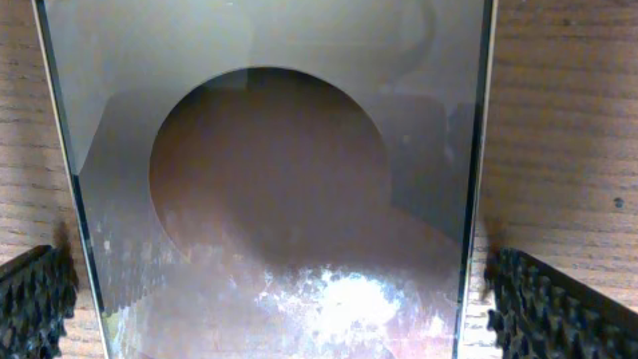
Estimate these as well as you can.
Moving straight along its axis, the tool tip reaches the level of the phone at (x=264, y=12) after 10mm.
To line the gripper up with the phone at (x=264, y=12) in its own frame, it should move 4mm left and 55mm up.
